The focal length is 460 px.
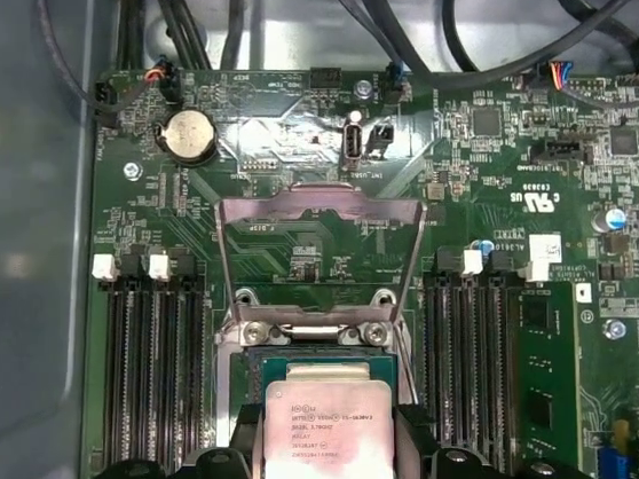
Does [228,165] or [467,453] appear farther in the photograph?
[228,165]

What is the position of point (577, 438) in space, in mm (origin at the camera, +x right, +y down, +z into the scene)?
(83, 64, 146)

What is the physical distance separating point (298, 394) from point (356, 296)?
1.84 inches

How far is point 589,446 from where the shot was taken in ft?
0.59

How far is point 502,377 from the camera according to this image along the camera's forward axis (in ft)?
0.58

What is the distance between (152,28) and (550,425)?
230 mm

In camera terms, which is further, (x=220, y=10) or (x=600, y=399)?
(x=220, y=10)

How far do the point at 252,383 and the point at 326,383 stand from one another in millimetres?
30

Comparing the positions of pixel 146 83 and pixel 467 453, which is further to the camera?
pixel 146 83

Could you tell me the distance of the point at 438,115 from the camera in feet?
0.63

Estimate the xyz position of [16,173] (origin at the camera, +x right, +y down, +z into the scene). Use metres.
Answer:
(-0.093, -0.020, 0.136)

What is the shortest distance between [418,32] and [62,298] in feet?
0.62

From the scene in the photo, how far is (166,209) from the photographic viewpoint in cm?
18.2

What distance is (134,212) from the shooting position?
0.18 m

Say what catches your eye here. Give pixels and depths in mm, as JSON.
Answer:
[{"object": "cpu cover", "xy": [325, 204], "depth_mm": 129}]

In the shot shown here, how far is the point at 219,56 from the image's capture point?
0.21 metres

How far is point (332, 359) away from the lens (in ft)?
0.53

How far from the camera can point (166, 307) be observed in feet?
0.57
